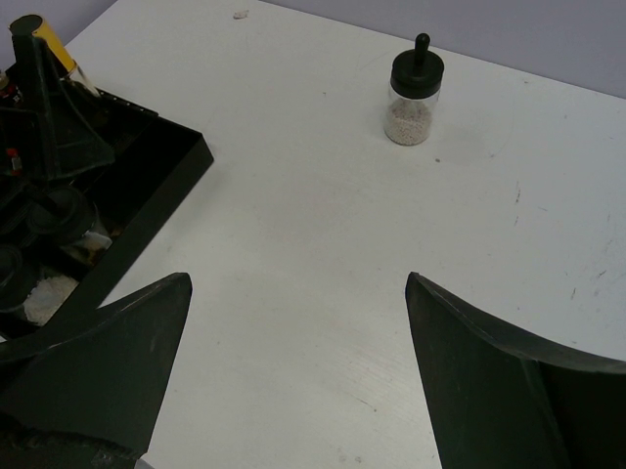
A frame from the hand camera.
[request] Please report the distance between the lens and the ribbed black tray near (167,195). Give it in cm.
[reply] About 49.1cm.
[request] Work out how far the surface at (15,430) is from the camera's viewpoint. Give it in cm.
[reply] Its depth is about 6.4cm.
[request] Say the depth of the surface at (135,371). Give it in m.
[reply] It's about 0.105m away.
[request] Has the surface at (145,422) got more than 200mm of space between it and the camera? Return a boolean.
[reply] False
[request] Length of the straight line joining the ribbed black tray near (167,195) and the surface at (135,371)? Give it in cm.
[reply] It's about 42.0cm.
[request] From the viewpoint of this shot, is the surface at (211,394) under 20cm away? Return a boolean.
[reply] False
